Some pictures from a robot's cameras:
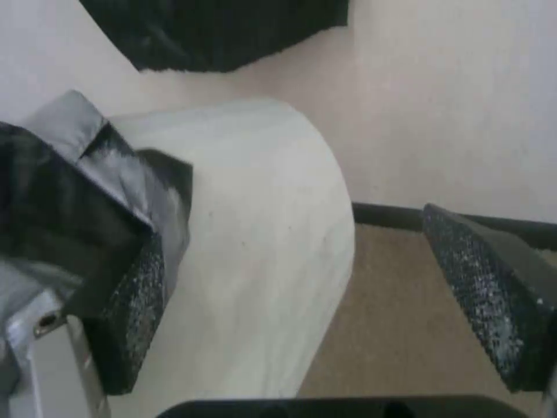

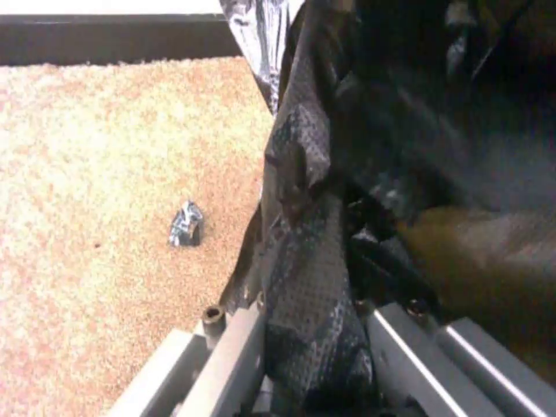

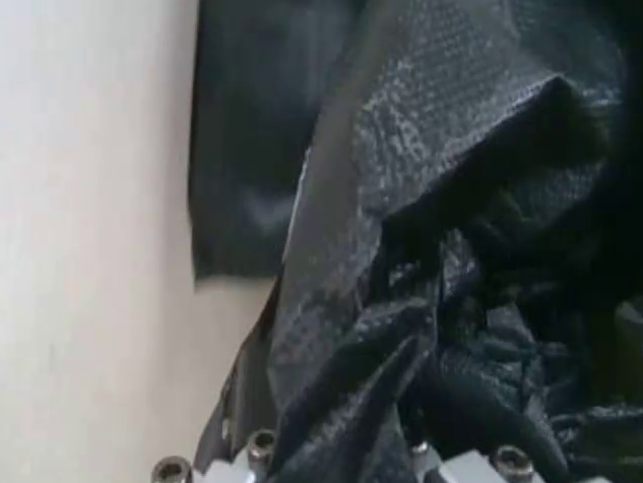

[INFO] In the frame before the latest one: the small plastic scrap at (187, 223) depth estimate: 33.4 cm
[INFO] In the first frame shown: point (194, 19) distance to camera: 29.4 cm
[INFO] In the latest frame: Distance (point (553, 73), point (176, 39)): 27.1 cm
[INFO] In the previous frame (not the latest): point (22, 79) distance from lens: 35.2 cm
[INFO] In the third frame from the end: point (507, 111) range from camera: 35.2 cm
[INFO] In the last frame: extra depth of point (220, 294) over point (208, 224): 8.9 cm
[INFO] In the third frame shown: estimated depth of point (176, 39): 33.5 cm
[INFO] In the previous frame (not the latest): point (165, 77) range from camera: 38.6 cm
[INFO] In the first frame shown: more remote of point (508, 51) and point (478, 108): point (478, 108)
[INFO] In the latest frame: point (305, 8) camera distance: 30.1 cm
